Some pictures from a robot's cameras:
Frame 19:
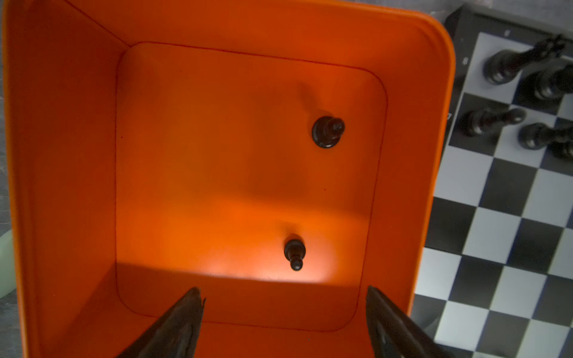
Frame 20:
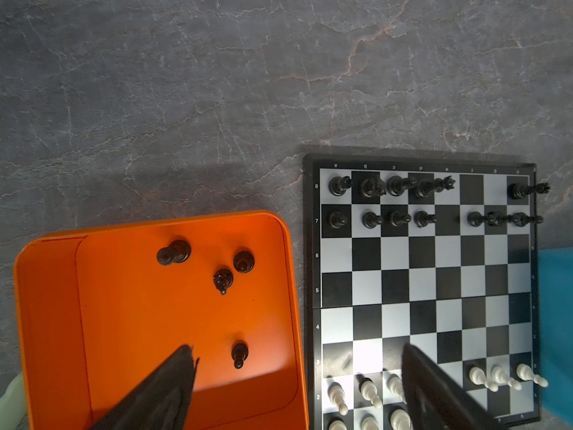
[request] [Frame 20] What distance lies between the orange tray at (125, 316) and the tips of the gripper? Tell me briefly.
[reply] My estimate: 20.1 centimetres.
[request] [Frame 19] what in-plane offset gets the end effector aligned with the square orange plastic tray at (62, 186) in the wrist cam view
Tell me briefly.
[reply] I'd say 11.5 centimetres to the left and 3.9 centimetres up.
